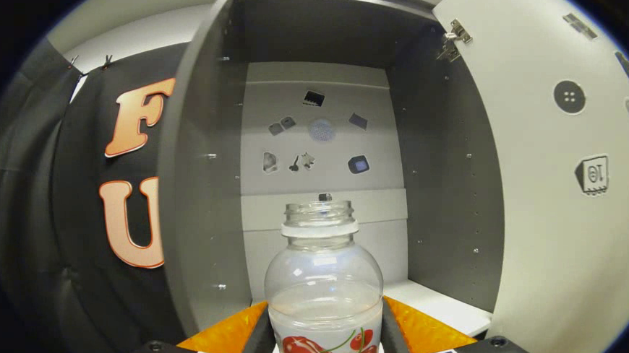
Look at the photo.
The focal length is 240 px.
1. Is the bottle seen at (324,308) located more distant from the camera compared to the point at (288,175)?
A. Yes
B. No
B. No
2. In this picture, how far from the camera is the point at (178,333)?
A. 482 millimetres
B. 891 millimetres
A. 482 millimetres
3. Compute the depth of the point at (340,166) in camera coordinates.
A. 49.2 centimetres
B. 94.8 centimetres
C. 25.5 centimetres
A. 49.2 centimetres
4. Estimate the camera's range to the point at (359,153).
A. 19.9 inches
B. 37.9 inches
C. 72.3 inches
A. 19.9 inches
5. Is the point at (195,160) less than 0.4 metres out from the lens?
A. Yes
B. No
A. Yes
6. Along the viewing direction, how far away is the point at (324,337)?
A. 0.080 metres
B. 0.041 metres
A. 0.080 metres
